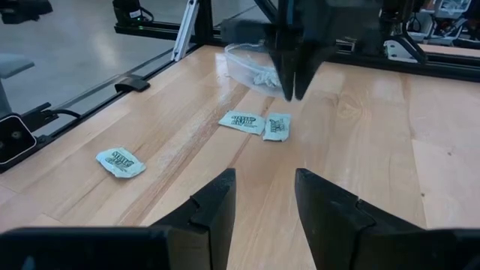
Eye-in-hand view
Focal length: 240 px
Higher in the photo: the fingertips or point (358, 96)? point (358, 96)
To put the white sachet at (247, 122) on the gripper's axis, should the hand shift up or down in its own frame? down
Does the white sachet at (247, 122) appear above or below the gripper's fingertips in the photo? above
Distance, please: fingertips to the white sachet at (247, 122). 22.4 cm
